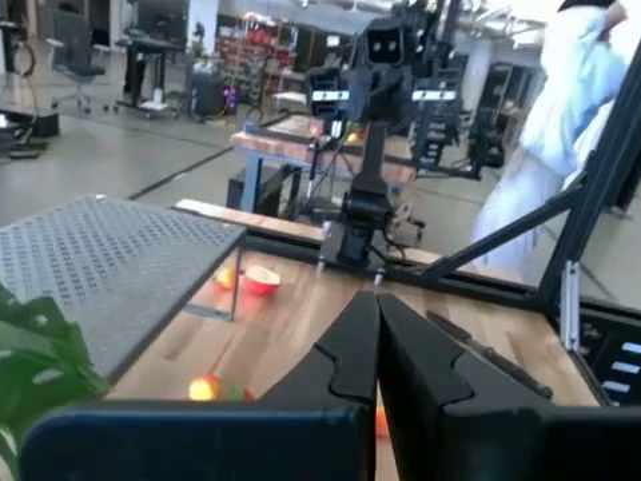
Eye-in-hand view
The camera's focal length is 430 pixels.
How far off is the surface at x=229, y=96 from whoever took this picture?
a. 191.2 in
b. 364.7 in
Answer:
a.
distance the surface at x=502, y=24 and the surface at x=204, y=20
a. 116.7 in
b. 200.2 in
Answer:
a.
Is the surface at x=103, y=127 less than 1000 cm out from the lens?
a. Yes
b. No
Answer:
a.
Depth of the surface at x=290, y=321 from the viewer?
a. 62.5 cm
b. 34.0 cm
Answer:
a.
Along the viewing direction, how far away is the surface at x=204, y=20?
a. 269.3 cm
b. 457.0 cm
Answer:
b.
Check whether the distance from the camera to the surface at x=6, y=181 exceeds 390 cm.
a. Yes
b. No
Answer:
b.
